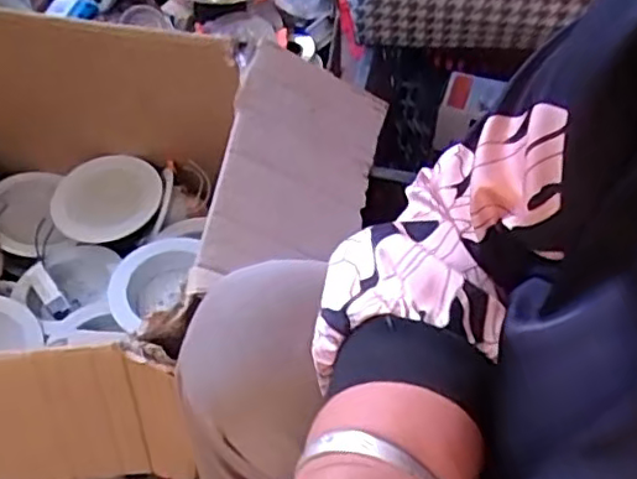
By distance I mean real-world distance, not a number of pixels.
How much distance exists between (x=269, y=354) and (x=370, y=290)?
0.10m

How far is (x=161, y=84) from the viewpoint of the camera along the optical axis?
0.80 meters

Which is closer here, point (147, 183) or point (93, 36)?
point (93, 36)

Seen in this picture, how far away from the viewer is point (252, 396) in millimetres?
395

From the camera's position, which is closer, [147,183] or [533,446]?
[533,446]

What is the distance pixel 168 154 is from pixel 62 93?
0.15 m

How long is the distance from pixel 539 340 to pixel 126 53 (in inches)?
23.94

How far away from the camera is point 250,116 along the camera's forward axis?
64.7cm

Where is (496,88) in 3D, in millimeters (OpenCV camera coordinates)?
(266, -225, 1058)

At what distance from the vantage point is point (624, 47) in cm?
22.5

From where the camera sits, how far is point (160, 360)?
0.54m

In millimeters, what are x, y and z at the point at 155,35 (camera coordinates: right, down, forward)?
(-167, -209, 719)

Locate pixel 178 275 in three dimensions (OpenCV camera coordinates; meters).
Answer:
(-0.156, 0.040, 0.790)

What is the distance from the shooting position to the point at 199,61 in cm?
75.6

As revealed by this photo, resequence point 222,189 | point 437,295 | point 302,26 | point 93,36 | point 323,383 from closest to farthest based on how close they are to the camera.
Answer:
point 437,295
point 323,383
point 222,189
point 93,36
point 302,26

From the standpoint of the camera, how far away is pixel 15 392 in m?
0.56

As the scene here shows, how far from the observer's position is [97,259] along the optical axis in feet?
2.87

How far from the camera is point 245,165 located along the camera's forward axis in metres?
0.63

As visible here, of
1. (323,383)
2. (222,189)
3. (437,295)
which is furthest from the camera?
(222,189)

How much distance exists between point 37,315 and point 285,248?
330mm

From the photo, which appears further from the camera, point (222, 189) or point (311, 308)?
point (222, 189)

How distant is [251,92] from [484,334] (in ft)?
1.38

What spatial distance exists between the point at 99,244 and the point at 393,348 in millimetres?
629
